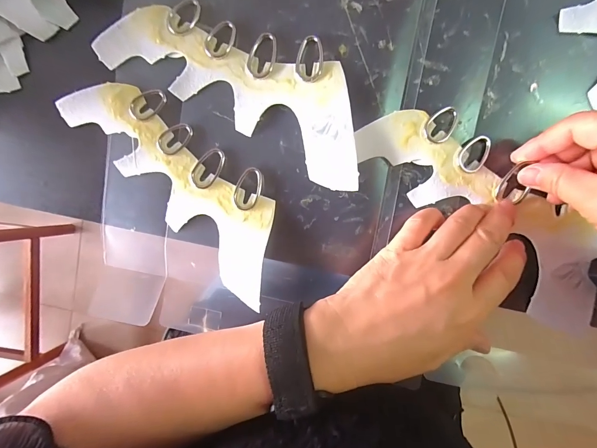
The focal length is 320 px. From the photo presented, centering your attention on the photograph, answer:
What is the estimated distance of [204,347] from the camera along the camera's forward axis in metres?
0.188

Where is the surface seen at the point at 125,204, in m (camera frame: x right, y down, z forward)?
(-0.141, -0.015, 0.264)

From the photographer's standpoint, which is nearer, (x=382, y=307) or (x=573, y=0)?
(x=382, y=307)

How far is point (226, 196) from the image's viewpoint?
0.249 metres

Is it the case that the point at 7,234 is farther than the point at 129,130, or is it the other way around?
the point at 7,234

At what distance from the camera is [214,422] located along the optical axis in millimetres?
171

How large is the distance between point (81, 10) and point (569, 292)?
0.423 m

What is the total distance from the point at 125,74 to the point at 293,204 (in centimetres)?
16.5

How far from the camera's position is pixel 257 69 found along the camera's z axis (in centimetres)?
24.3

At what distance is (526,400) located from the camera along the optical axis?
1.007 metres

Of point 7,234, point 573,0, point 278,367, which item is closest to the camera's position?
point 278,367

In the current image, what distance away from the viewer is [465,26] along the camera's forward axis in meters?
0.226

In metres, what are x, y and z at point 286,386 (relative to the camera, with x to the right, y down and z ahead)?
(-0.006, 0.086, 0.166)

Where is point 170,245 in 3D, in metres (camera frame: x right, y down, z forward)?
(-0.105, 0.018, 0.264)

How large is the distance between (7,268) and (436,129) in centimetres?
140.2

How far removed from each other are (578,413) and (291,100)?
52.56 inches

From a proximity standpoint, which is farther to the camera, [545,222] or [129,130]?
[129,130]

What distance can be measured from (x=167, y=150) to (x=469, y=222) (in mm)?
224

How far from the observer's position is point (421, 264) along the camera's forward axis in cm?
18.5

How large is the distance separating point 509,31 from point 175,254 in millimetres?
299

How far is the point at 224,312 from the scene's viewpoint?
0.269 m

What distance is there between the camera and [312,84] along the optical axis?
0.233m

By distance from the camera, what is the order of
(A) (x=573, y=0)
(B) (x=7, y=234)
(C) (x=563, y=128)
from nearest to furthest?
1. (C) (x=563, y=128)
2. (A) (x=573, y=0)
3. (B) (x=7, y=234)
